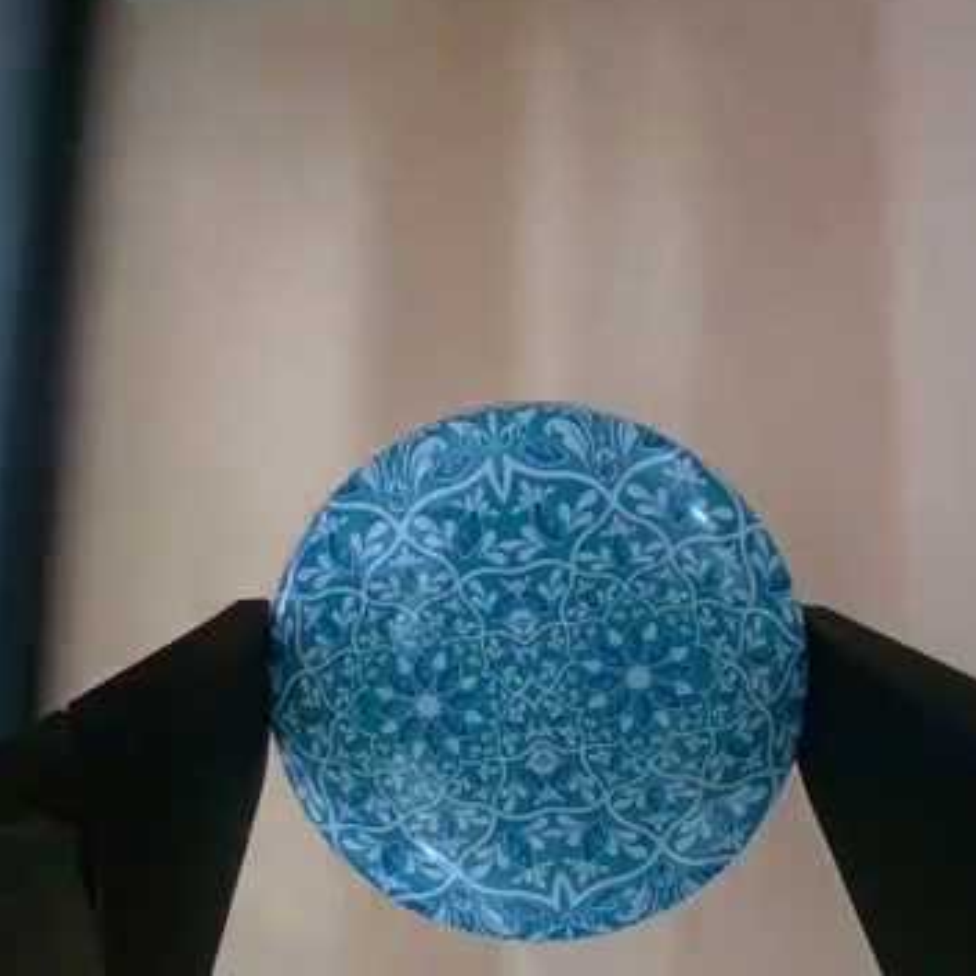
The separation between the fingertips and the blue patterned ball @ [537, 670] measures 1.4 centimeters.
